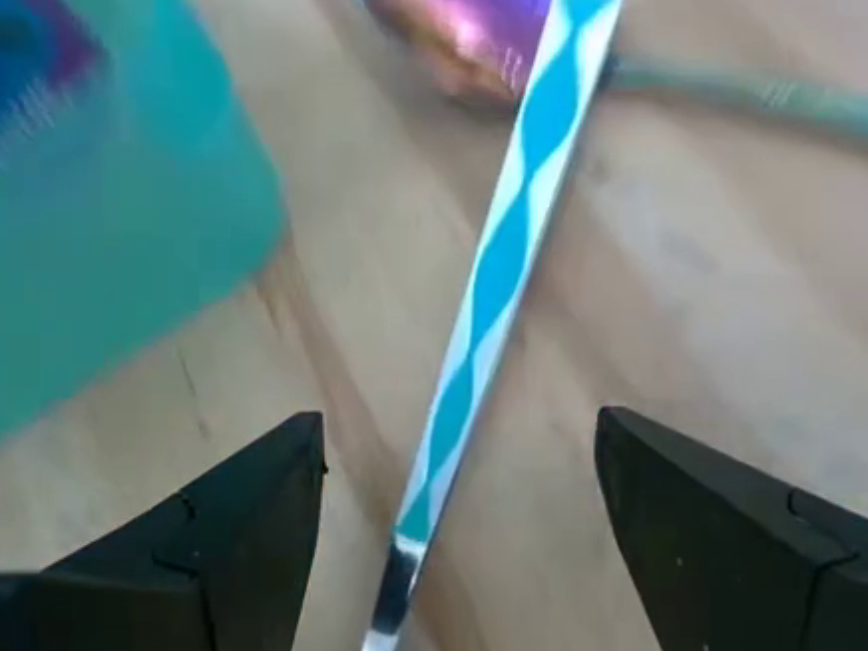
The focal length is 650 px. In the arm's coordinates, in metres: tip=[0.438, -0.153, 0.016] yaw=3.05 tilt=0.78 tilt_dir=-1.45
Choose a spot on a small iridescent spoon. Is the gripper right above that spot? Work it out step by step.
Small iridescent spoon: at (462, 2)
Where the gripper would land: (462, 443)
Gap right in the image ≈ 0.006 m
Gap up in the image ≈ 0.084 m
Image right, in the arm's axes = (cos(yaw), sin(yaw)) = (cos(3.05), sin(3.05)) = (-0.996, 0.091)
Image up, in the arm's axes = (-sin(yaw), cos(yaw)) = (-0.091, -0.996)
Move = gap right · image right + gap up · image up = 0.006 · (-0.996, 0.091) + 0.084 · (-0.091, -0.996) = (-0.014, -0.083) m
Target = tip + move = (0.438, -0.153) + (-0.014, -0.083) = (0.424, -0.236) m
Length of the move = √((-0.014)² + (-0.083)²) = 0.084 m
Lined up (within 0.02 m)? 0.084 ≥ 0.02, so no
